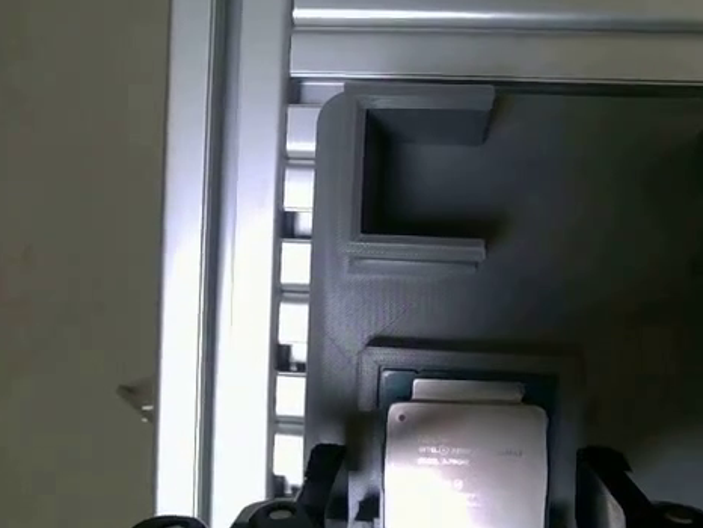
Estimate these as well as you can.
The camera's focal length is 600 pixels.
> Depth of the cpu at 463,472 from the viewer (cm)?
14.8 cm, roughly.
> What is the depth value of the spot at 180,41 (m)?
Maybe 0.182 m.
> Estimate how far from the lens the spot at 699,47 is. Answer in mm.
About 160 mm.
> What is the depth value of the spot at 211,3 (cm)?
Roughly 18.1 cm from the viewpoint.
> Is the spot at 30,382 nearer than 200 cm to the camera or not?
Yes
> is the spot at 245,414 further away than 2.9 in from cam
Yes
